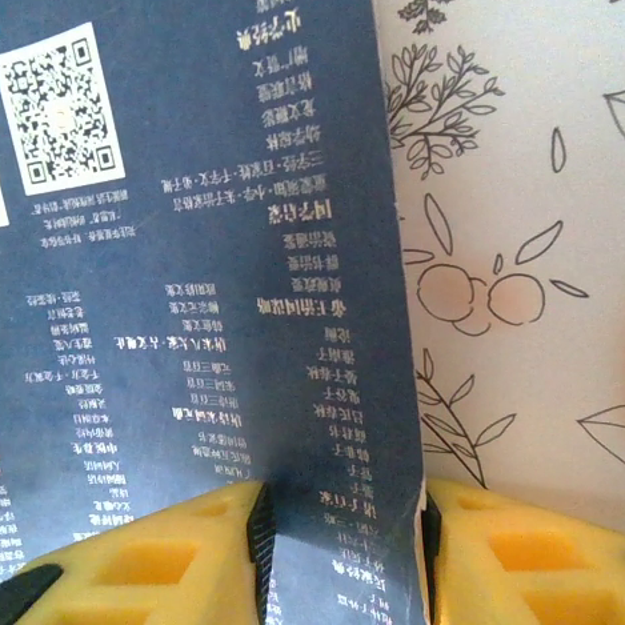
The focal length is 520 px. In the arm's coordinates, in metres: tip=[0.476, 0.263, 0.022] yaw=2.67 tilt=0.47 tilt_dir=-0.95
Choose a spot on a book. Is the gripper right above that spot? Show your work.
Book: pixel (171, 319)
Where the gripper would land: (342, 503)
Error right in the picture ≈ -0.032 m
Error up in the picture ≈ 0.032 m
Picture right, in the arm's axes = (cos(yaw), sin(yaw)) = (cos(2.67), sin(2.67)) = (-0.891, 0.454)
Picture up, in the arm's axes = (-sin(yaw), cos(yaw)) = (-0.454, -0.891)
Move = error right · picture right + error up · picture up = -0.032 · (-0.891, 0.454) + 0.032 · (-0.454, -0.891) = (0.014, -0.043) m
Goal = tip + move = (0.476, 0.263) + (0.014, -0.043) = (0.490, 0.220) m
Distance to move = √(0.014² + (-0.043)²) = 0.045 m
Lined up (within 0.02 m)? 0.045 ≥ 0.02, so no
